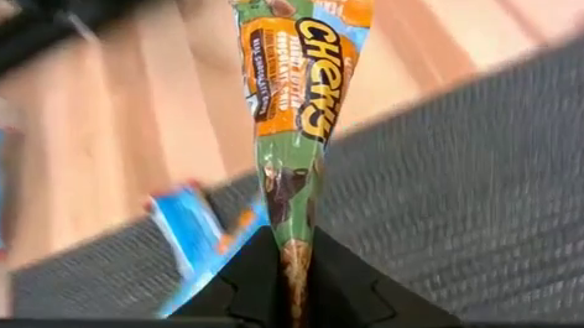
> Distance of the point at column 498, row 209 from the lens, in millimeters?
Approx. 222 millimeters.
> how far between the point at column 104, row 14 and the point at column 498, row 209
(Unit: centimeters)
Approx. 36 centimeters.
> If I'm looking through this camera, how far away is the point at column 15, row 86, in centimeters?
Approx. 38 centimeters.
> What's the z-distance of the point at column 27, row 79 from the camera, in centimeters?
Approx. 38 centimeters.
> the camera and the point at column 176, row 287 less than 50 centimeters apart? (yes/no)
Yes.
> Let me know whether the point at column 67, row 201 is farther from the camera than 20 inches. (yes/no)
No.
